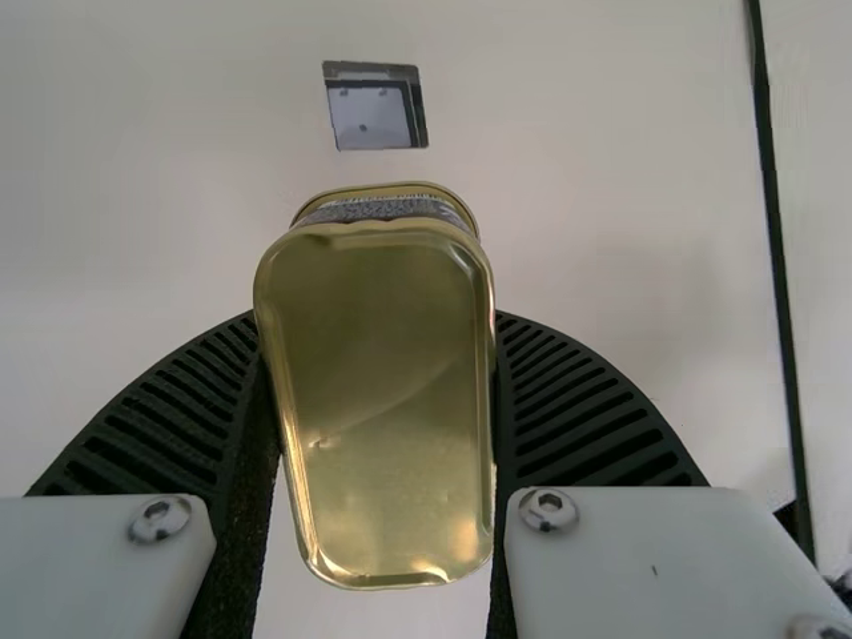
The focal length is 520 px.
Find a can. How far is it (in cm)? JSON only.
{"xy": [374, 292], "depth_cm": 10.3}
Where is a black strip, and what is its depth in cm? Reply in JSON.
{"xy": [762, 73], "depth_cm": 48.5}
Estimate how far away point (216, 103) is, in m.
0.267
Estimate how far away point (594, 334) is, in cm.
38.6
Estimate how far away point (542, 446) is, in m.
0.087
